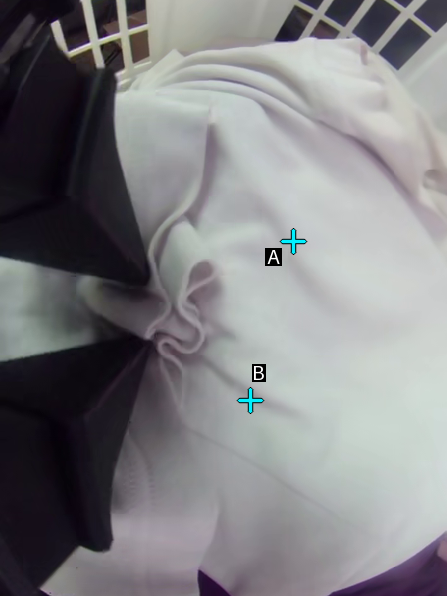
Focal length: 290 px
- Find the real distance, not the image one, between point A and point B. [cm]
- 5.4 cm
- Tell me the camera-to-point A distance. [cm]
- 9.3 cm
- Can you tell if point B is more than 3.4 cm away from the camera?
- Yes
